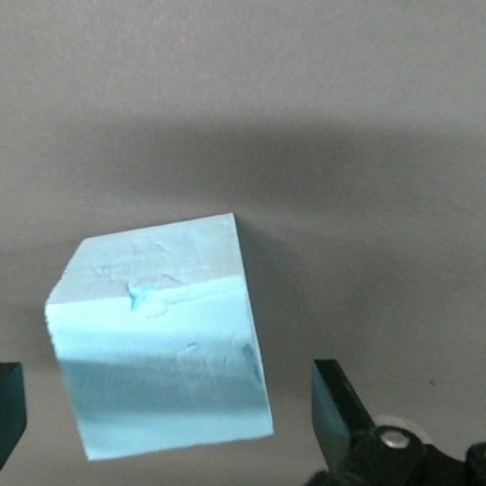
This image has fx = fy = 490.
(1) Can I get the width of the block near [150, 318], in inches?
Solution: 2.2
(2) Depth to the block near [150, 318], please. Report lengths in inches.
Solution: 5.4
